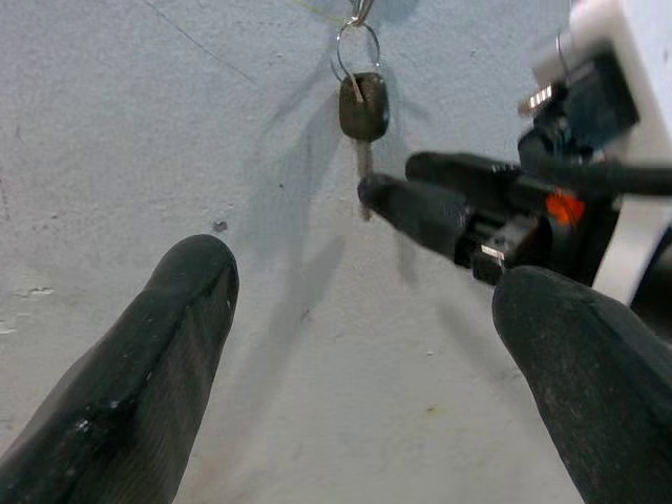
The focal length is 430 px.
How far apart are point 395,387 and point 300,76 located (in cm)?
23.8

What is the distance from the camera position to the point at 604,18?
0.349 feet

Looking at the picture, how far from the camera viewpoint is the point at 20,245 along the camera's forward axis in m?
0.231

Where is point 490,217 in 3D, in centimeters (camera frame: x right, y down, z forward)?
(5.7, -1.3, 15.8)

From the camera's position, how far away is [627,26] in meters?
0.104

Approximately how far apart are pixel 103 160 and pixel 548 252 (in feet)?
0.712

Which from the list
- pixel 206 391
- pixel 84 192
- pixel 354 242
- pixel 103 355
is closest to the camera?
pixel 103 355

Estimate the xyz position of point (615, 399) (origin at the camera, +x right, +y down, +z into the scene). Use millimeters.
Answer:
(43, 23, 66)

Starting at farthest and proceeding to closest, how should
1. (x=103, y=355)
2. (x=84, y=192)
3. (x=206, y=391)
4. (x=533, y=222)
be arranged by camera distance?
1. (x=84, y=192)
2. (x=533, y=222)
3. (x=206, y=391)
4. (x=103, y=355)

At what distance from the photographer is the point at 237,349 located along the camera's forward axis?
0.291 m

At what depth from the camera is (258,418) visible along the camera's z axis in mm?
320

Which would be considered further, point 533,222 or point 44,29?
point 44,29

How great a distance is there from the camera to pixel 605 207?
134 millimetres

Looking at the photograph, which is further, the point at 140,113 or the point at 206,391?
the point at 140,113

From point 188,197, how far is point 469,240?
0.529 feet

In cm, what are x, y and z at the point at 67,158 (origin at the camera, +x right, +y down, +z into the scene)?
(-14.1, -4.9, 21.9)

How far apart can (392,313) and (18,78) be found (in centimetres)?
25.2

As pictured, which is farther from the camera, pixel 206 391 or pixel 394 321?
pixel 394 321

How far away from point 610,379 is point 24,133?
0.846ft

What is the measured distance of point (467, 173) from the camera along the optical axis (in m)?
0.196

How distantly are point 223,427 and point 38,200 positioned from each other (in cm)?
19.7

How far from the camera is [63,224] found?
232 millimetres

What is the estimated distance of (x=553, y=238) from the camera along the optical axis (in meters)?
0.147
